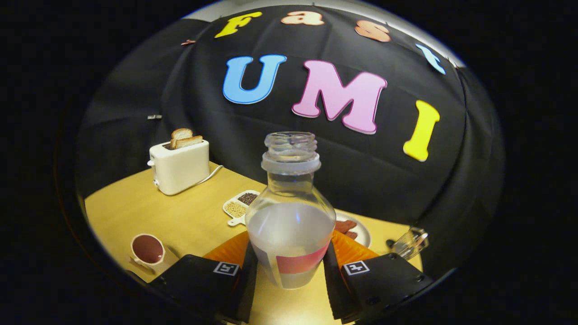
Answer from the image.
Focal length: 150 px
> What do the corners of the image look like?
Black, outside a round fisheye view
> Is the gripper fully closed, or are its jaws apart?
Its jaws are apart
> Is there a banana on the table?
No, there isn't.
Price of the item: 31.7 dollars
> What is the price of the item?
31.7 dollars
> Check which of the desk @ (180, 221) and the surface at (390, 154) is farther from the camera.
The surface at (390, 154)
